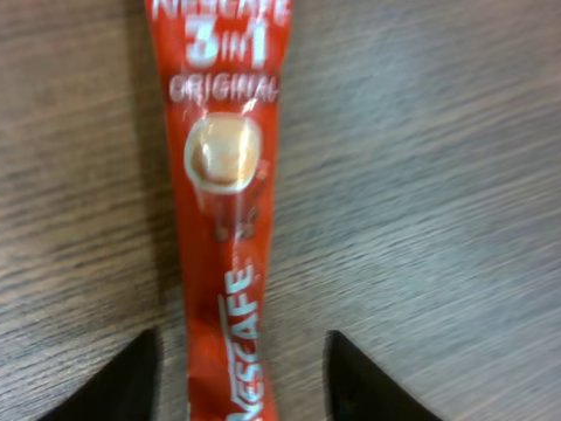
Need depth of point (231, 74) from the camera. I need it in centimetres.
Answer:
7.6
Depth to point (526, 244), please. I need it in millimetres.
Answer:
156
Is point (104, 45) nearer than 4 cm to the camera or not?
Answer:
Nope
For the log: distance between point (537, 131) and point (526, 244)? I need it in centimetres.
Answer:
4.4
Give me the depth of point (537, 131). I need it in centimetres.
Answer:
14.2
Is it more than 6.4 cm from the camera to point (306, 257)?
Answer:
Yep
